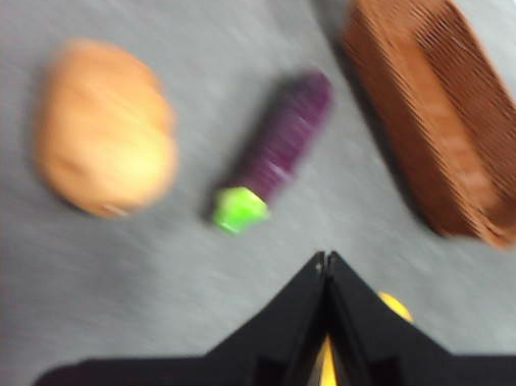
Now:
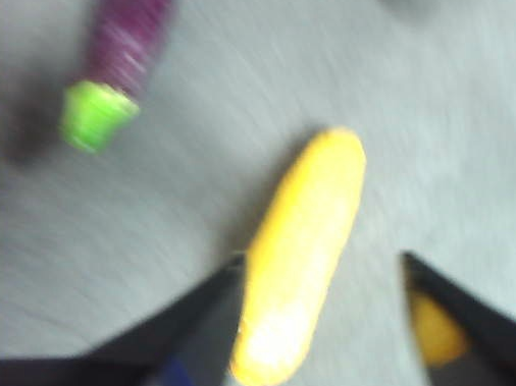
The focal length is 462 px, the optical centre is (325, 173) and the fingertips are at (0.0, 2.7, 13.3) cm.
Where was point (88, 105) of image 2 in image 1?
[239, 201]
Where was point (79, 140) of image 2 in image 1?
[226, 224]
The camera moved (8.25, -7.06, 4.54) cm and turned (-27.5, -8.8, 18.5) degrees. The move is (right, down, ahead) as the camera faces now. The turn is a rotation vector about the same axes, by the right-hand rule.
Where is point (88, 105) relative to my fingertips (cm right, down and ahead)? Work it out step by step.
Match in image 1: (239, 201)
Lens distortion: small
With the camera's turn undone = (239, 201) rotated by (27.5, 8.8, -18.5) degrees = (284, -11)
Parallax in x = 284 − 88 = 196 px
Pixels from centre = 284 − 325 = -41 px
Depth = (focal length × move right − pixels from centre × move ahead) / parallax = (462 × 8.25 − (-41) × 4.54) / 196 = (3811.5 − (-186.14)) / 196 = 3997.64 / 196 = 20.4 cm
Right of the camera = (x − centre x) × depth / focal length = (88 − 325) × 20.4 / 462 = -10.5 cm
Down from the camera = (y − centre y) × depth / focal length = (105 − 173) × 20.4 / 462 = -3.0 cm
From the fingertips = (right, down, depth) − fingertips = (-10.5, -3.0, 20.4) − (0.0, 2.7, 13.3) = (-10.5, -5.7, 7.1) cm
Between the fingers? no
